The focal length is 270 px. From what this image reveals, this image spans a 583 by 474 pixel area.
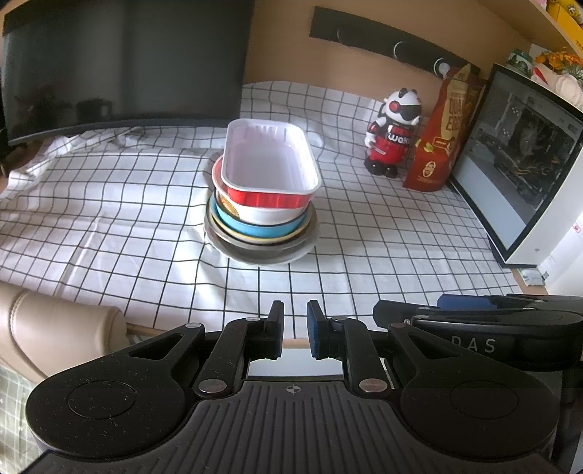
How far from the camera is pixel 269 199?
1.042ft

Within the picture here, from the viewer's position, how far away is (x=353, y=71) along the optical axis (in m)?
0.579

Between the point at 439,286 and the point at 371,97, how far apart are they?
1.657 feet

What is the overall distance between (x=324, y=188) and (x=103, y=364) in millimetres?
570

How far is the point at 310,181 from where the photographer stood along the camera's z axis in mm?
337

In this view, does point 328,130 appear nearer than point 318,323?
No

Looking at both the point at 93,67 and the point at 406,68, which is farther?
the point at 406,68

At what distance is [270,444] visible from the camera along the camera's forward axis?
41 mm

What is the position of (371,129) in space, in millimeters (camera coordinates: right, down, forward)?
(193, -270, 606)

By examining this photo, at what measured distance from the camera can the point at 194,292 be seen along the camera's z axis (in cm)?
37.4

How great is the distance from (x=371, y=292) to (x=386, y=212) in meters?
0.222

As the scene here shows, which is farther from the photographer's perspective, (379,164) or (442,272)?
(379,164)

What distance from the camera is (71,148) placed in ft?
1.684

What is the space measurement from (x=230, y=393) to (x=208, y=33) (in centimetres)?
56.3

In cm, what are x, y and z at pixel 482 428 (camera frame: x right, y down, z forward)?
(4.1, 4.0, 3.6)

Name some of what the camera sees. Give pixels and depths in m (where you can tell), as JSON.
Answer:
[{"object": "desk", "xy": [109, 204], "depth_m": 0.438}, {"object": "beige cushion", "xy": [55, 328]}, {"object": "rectangular foil tray", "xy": [268, 164]}, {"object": "blue bowl", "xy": [255, 230], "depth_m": 0.361}, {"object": "dark curved monitor", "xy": [120, 66], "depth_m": 0.422}, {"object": "glass-sided computer case", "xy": [525, 160]}]

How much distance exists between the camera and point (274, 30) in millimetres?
503

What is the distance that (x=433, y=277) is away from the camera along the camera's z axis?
1.545 feet
